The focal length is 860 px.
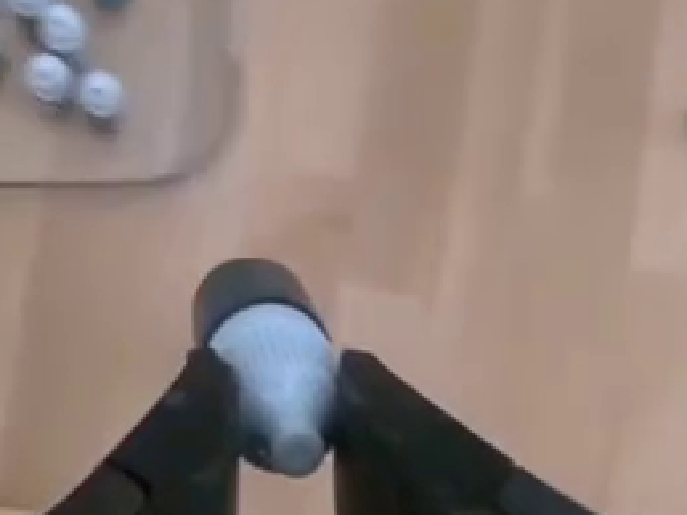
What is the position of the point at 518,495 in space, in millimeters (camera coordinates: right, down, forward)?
(14, 19, 73)

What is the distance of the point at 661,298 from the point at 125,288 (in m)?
0.252

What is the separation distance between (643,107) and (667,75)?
2.1 cm

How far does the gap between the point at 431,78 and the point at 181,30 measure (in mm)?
119

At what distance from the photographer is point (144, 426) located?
0.082 meters

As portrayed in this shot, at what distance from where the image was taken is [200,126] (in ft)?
1.287

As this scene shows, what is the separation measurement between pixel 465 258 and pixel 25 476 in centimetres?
22.3

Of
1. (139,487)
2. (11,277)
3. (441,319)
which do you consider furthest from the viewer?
(441,319)

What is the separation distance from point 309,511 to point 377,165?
0.527 ft

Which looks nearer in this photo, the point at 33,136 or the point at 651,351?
the point at 33,136

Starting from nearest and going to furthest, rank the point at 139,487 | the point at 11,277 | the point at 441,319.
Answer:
1. the point at 139,487
2. the point at 11,277
3. the point at 441,319

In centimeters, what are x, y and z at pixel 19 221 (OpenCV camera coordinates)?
(-14.5, -1.6, 37.0)

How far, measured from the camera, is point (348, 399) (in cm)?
9.8

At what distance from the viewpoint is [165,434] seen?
0.080 metres

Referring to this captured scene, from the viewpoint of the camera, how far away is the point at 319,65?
0.408 meters

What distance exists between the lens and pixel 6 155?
0.371m

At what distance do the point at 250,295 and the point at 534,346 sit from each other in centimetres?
31.4

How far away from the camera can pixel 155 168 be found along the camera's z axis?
15.19 inches

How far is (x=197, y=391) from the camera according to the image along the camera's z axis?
3.58 inches

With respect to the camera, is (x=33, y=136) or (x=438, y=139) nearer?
(x=33, y=136)

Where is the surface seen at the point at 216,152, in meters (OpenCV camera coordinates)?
(-0.059, -0.048, 0.393)

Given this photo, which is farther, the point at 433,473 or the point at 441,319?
the point at 441,319

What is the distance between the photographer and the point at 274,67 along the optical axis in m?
0.403
